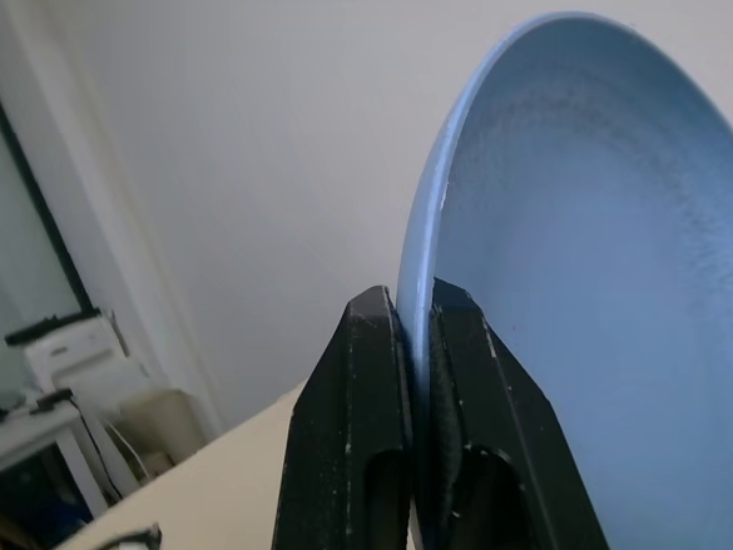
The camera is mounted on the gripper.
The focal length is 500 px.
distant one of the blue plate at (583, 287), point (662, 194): point (662, 194)
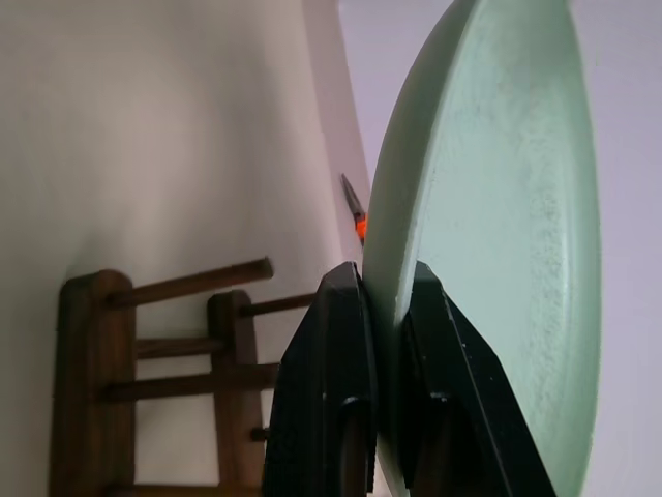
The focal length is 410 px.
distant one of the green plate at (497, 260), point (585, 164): point (585, 164)
